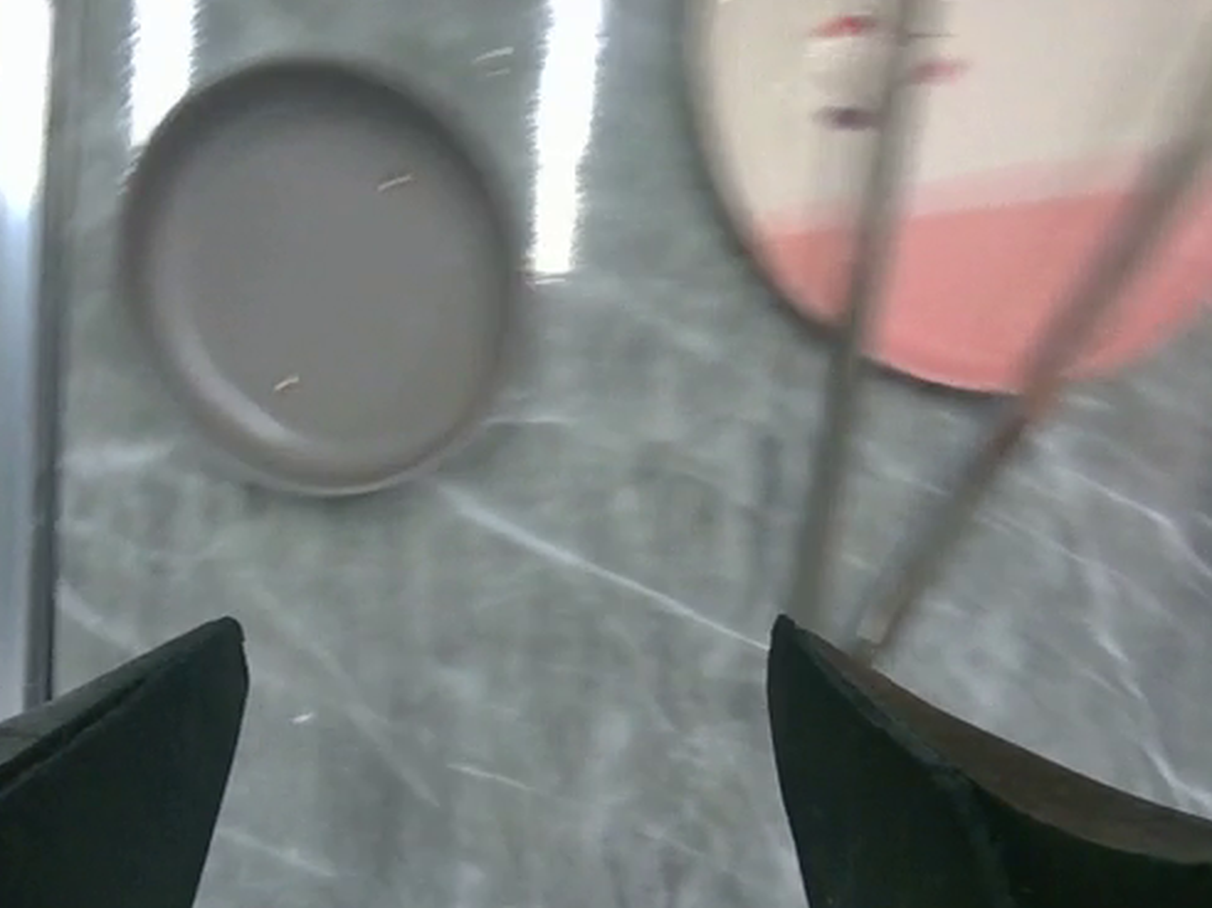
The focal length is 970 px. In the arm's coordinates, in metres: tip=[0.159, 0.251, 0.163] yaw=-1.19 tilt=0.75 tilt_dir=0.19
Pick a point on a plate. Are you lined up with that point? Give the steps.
Plate: pixel (1067, 38)
Going straight down, the gripper lands at: (433, 514)
Error right in the image ≈ 0.200 m
Error up in the image ≈ 0.148 m
Image right, in the arm's axes = (cos(yaw), sin(yaw)) = (cos(-1.19), sin(-1.19)) = (0.372, -0.928)
Image up, in the arm's axes = (-sin(yaw), cos(yaw)) = (0.928, 0.372)
Move = error right × image right + error up × image up = 0.200 × (0.372, -0.928) + 0.148 × (0.928, 0.372) = (0.212, -0.131) m
Target = tip + move = (0.159, 0.251) + (0.212, -0.131) = (0.371, 0.120) m
Distance to move = √(0.212² + (-0.131)²) = 0.249 m
Lined up (within 0.02 m)? 0.249 ≥ 0.02, so no
